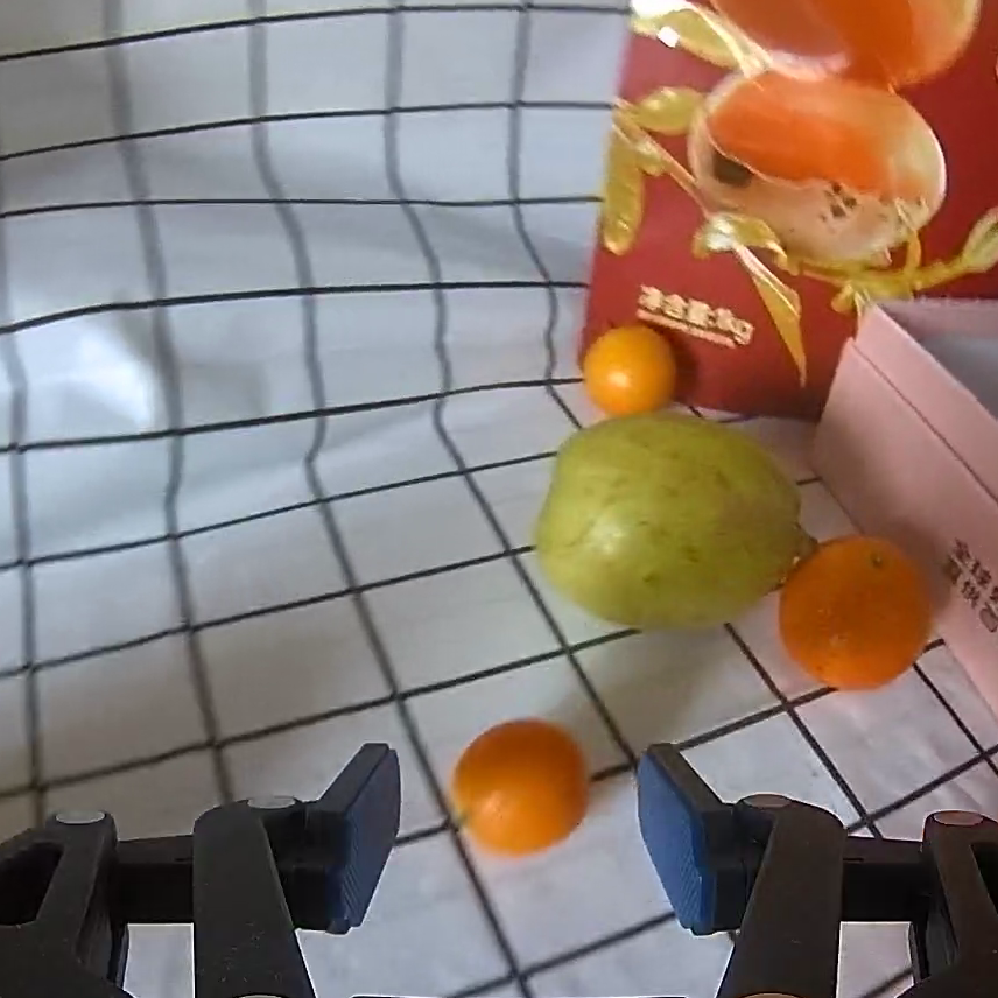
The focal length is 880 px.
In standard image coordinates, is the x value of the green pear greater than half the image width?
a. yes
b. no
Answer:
a
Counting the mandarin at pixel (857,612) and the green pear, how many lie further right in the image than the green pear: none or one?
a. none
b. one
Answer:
b
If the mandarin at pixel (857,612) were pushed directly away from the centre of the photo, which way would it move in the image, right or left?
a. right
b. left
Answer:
a
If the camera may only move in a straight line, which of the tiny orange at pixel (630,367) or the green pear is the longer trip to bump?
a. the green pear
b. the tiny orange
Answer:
b
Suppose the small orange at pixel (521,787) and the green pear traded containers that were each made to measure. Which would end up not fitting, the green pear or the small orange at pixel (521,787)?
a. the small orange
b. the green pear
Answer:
b
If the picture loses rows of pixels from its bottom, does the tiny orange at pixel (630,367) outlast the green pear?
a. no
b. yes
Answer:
b
